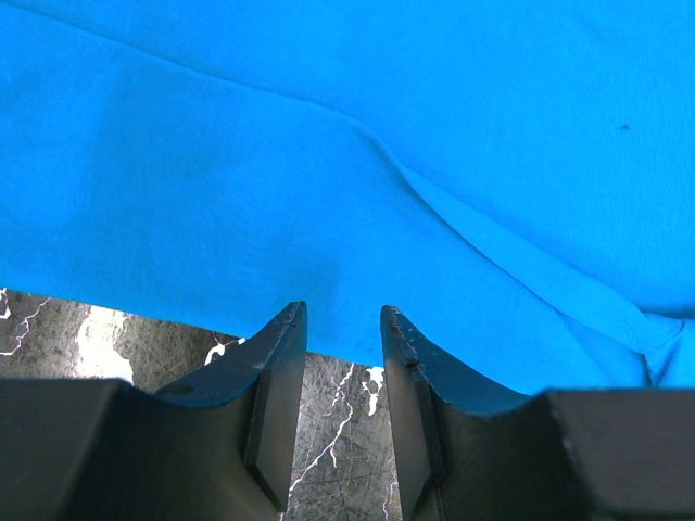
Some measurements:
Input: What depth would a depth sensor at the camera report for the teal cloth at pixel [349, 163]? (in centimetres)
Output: 20.7
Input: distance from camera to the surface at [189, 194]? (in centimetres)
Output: 18.7
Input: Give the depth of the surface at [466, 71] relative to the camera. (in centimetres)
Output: 22.4
